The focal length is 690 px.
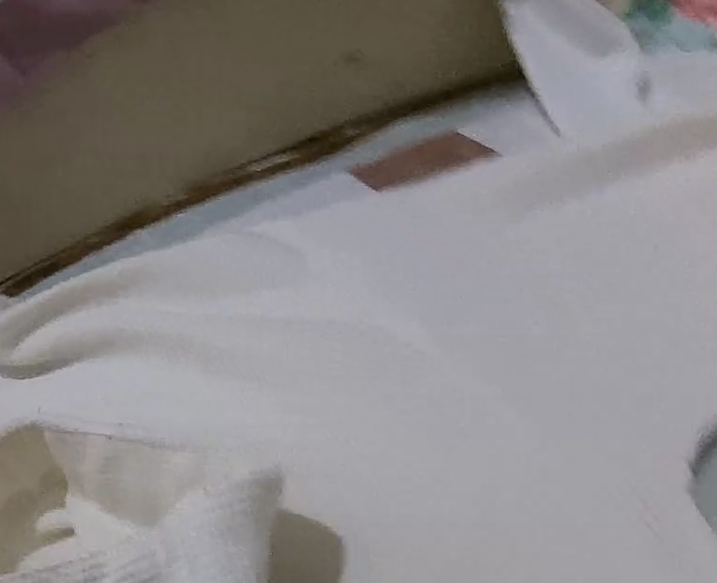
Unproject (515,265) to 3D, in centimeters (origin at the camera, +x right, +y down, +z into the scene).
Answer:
(6.0, -1.2, 26.2)

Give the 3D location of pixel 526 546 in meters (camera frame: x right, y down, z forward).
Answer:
(0.044, 0.060, 0.162)

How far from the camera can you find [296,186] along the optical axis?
373mm

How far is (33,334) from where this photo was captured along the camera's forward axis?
0.916ft

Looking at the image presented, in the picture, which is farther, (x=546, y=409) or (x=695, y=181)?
(x=695, y=181)

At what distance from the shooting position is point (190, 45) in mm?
354

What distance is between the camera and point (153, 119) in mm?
365

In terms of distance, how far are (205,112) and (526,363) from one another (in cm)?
24.2

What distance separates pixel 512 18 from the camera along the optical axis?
0.40m

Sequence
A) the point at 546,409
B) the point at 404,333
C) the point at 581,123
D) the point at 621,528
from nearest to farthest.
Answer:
1. the point at 621,528
2. the point at 546,409
3. the point at 404,333
4. the point at 581,123

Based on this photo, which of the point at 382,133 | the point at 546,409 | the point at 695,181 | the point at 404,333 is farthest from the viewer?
the point at 382,133

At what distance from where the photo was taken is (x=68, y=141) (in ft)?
1.14

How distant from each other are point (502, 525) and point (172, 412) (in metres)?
0.12

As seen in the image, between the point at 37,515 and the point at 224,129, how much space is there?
26.8cm

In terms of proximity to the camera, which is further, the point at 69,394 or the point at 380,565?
the point at 69,394

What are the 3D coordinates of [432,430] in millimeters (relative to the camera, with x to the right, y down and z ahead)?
(22, 39, 200)

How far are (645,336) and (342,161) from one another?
0.21 metres

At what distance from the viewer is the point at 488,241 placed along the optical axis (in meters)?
0.28

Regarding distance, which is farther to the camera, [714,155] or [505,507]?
[714,155]

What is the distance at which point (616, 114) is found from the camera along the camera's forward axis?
344mm

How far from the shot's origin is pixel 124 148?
1.198 feet

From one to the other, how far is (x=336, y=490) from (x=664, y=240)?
16.6 centimetres

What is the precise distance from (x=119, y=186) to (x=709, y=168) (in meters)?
0.30
